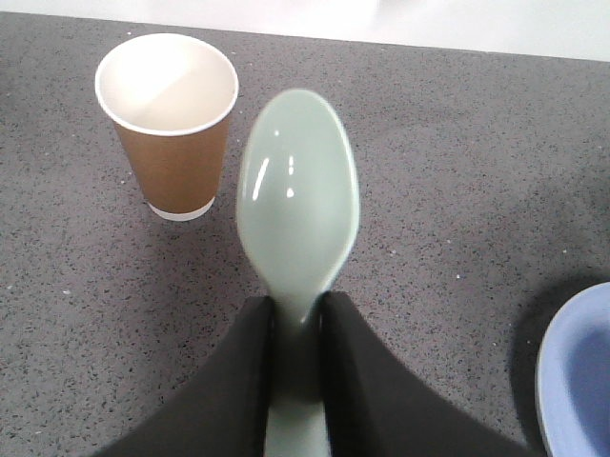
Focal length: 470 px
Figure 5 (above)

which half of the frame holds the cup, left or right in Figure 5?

left

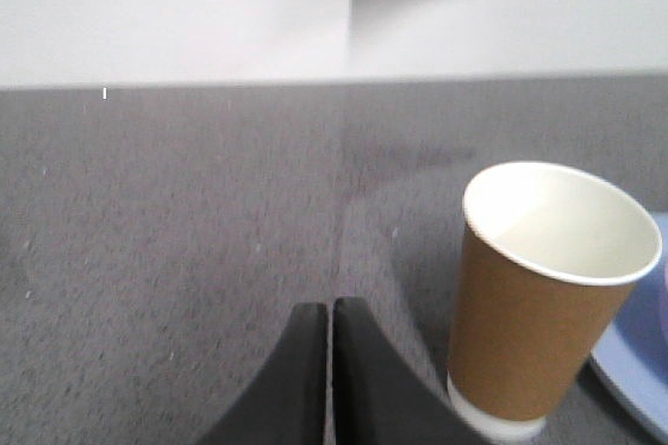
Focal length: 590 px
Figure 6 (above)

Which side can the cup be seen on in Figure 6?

right

